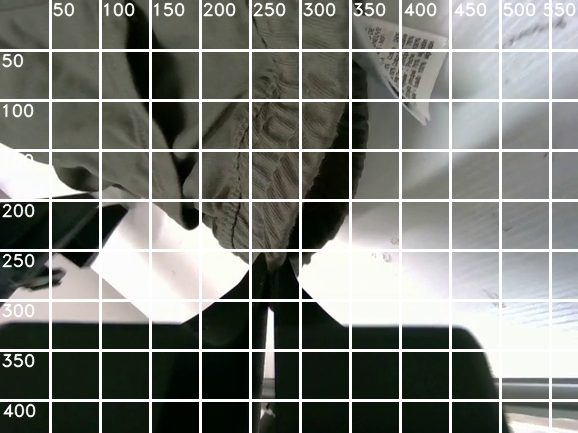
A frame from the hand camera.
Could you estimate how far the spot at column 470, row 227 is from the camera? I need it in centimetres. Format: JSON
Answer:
{"value_cm": 14}
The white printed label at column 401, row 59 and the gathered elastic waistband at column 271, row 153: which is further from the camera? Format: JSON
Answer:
{"value": "gathered elastic waistband"}
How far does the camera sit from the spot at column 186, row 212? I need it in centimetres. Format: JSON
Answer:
{"value_cm": 22}
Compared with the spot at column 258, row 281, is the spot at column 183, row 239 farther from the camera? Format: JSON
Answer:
{"value": true}
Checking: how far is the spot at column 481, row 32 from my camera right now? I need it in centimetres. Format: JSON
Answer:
{"value_cm": 10}
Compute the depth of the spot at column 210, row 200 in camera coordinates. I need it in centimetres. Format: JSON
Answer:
{"value_cm": 19}
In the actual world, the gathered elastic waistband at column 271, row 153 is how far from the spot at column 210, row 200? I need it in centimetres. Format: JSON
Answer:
{"value_cm": 6}
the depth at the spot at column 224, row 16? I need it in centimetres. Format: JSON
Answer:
{"value_cm": 14}
